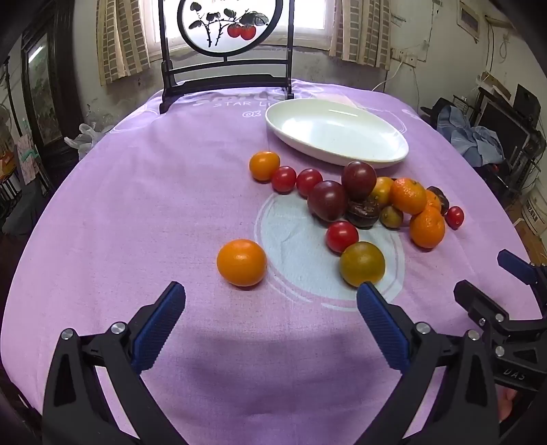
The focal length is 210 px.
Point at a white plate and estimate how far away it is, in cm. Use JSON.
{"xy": [331, 131], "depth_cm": 34.5}
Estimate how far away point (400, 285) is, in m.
0.165
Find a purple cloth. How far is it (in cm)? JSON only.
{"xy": [282, 360], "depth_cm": 12.8}
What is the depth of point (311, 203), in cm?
20.2
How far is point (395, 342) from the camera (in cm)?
6.5
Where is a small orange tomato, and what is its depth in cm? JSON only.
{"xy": [265, 163], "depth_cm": 23.8}
